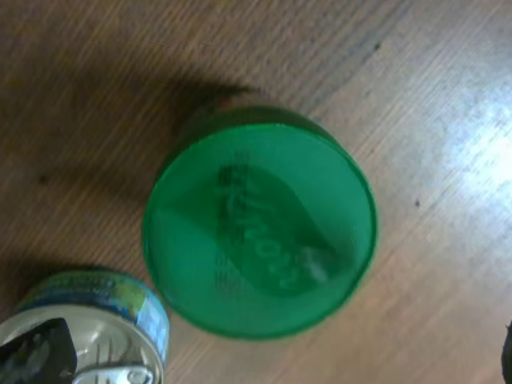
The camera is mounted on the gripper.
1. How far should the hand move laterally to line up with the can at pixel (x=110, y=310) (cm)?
8 cm left
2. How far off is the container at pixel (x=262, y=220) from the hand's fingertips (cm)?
3 cm
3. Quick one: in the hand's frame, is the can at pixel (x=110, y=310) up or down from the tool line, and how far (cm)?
5 cm down
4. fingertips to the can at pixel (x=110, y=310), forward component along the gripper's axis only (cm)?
6 cm
